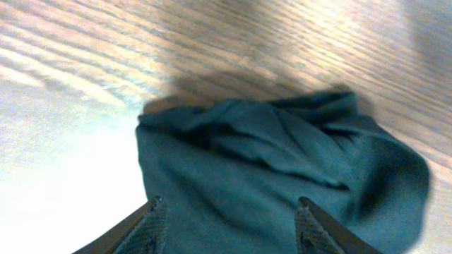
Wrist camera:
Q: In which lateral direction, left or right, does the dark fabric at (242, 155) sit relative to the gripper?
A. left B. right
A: B. right
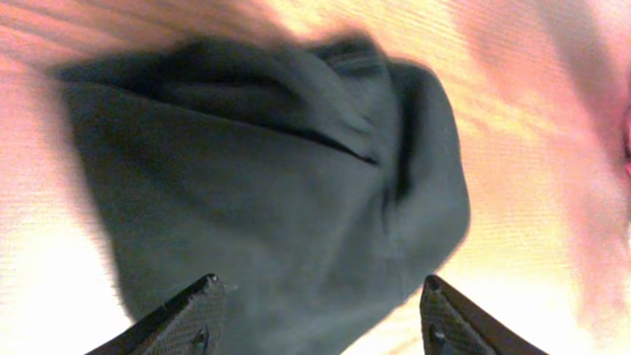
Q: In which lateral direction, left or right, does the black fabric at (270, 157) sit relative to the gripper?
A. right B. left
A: B. left
